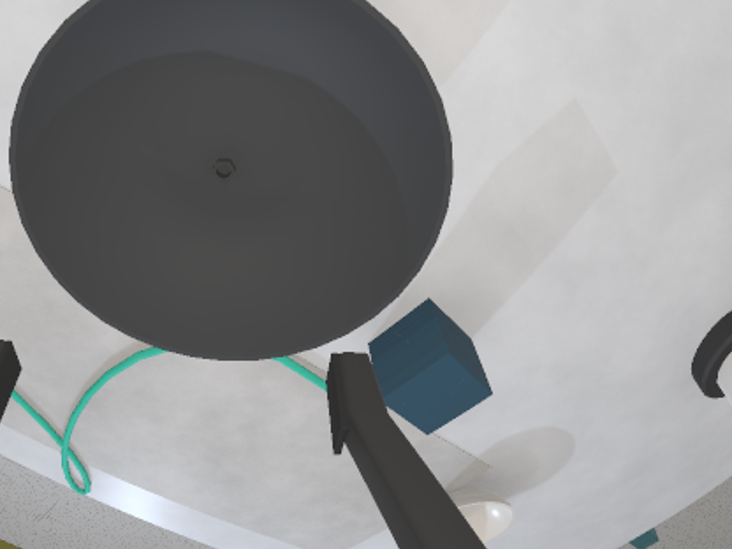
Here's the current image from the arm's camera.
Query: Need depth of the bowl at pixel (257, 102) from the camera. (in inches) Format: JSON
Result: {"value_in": 8.7}
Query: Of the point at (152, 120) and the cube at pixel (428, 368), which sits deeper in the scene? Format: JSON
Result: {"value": "cube at pixel (428, 368)"}
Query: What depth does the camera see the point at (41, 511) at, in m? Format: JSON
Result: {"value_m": 1.409}
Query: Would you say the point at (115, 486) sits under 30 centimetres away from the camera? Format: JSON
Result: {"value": false}
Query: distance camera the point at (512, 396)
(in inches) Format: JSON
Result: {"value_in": 14.4}
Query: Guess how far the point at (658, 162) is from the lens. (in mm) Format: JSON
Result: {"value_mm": 273}
